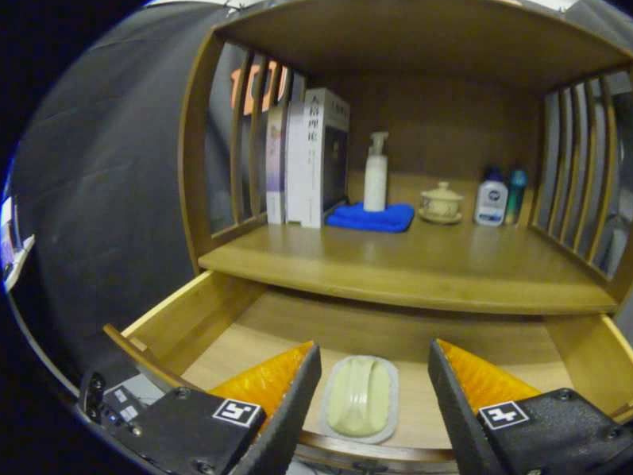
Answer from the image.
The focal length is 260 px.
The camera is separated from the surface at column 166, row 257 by 40.1 in.
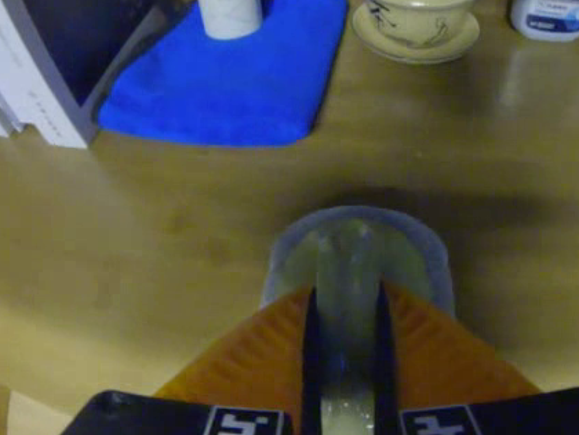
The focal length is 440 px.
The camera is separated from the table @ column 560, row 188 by 7.9 in.
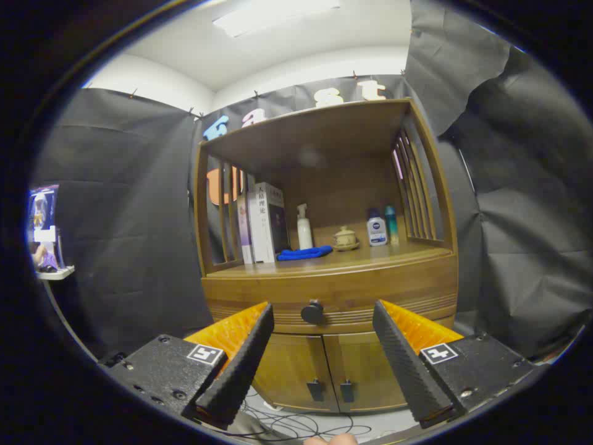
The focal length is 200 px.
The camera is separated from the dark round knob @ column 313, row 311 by 11.5 in.
